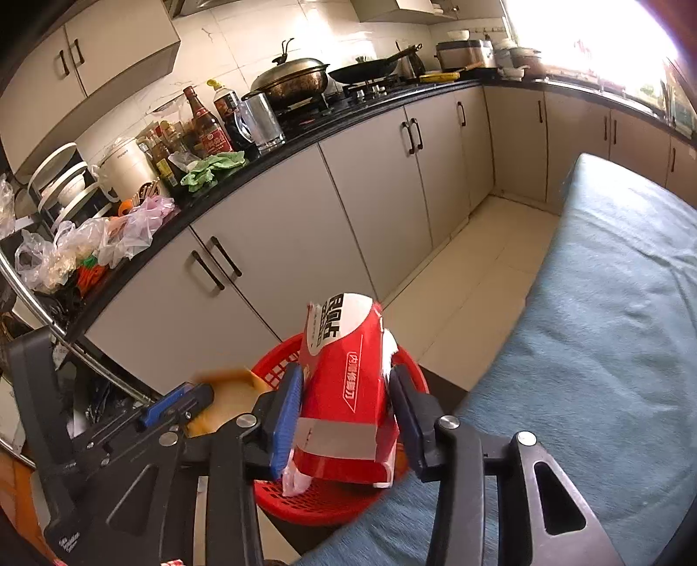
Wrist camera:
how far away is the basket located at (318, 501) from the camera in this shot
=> Somewhere near 20.2cm.
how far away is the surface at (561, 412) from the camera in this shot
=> Somewhere near 10.4cm.
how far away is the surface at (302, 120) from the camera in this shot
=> Somewhere near 70.6cm.
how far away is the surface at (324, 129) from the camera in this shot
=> Somewhere near 60.7cm.
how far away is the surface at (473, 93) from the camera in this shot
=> Somewhere near 91.1cm.
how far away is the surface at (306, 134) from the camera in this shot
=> Somewhere near 58.6cm.
